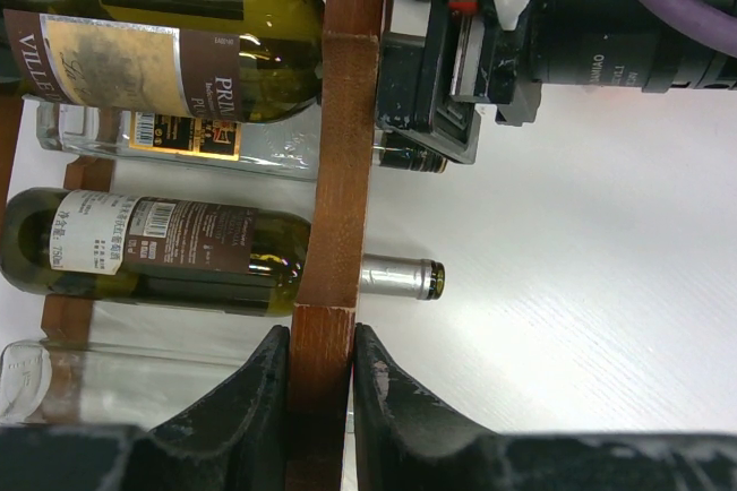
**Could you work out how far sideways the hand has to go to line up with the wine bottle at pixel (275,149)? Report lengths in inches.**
1.2 left

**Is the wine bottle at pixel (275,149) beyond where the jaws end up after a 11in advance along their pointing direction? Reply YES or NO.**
NO.

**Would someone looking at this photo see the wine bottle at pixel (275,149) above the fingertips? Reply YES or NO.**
YES.

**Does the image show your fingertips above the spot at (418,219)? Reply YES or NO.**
NO.

